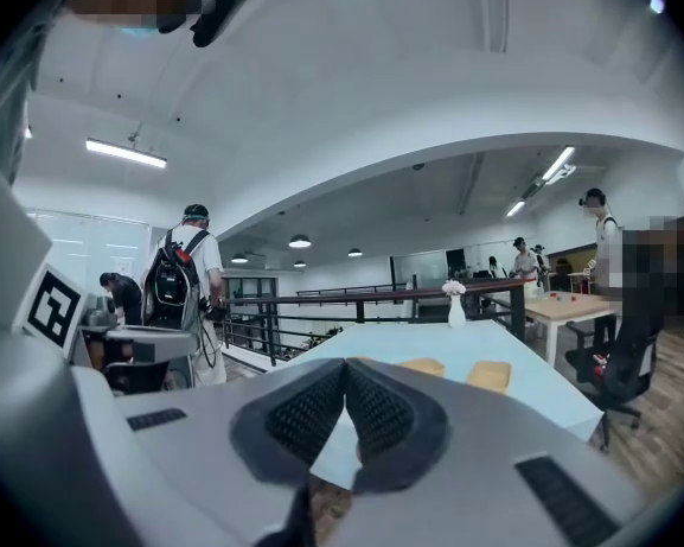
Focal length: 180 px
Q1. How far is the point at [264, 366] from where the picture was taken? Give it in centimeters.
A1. It's 207.4 cm away.

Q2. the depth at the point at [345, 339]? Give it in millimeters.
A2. Depth: 1024 mm.

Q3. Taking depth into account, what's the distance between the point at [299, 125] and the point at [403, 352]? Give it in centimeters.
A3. ~277.4 cm

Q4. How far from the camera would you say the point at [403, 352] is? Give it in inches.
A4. That's 28.8 in.

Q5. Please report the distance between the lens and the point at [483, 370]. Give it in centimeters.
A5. Approximately 42.9 cm.

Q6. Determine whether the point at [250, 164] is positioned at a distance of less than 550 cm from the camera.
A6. Yes

